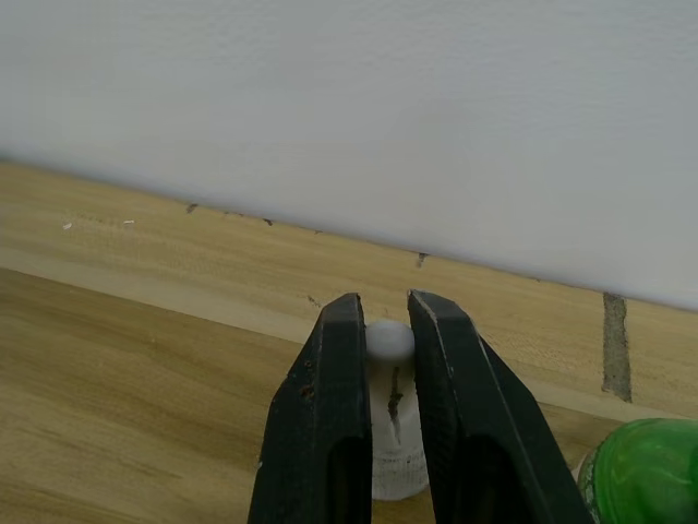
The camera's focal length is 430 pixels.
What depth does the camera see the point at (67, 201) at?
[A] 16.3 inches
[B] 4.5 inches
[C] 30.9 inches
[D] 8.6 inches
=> D
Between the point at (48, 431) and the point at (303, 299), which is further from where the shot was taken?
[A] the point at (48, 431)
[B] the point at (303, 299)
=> B
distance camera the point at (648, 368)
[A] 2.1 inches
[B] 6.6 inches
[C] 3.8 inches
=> B
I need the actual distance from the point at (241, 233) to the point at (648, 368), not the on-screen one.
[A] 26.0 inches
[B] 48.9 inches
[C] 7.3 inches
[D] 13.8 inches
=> C
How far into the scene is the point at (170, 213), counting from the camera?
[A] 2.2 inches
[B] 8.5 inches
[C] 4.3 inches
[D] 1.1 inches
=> B
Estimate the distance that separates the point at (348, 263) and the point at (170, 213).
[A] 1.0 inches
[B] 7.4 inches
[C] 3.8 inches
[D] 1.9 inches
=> C
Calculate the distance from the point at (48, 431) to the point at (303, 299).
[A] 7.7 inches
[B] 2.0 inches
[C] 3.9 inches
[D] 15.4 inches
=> C
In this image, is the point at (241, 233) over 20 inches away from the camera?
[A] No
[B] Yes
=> A
